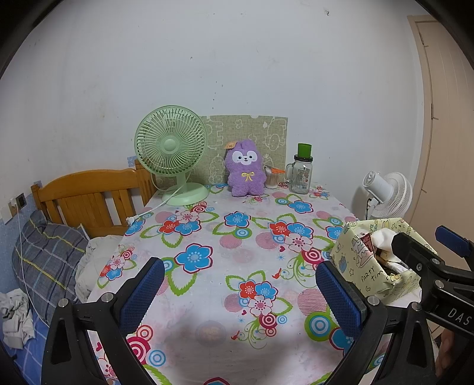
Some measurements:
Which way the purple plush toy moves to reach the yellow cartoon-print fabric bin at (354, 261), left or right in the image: right.
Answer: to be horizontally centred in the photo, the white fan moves left.
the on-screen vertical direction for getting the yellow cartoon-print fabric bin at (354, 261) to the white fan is up
